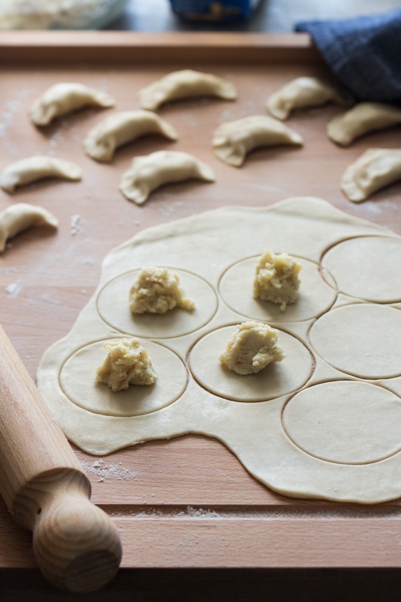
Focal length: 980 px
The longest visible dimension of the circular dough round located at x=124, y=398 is 8.5 cm.
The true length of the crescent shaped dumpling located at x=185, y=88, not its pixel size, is 9.3 cm.
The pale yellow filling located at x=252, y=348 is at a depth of 66.7 cm.
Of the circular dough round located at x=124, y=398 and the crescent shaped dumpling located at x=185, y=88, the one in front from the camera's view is the circular dough round.
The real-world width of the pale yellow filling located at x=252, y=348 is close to 4.3 cm.
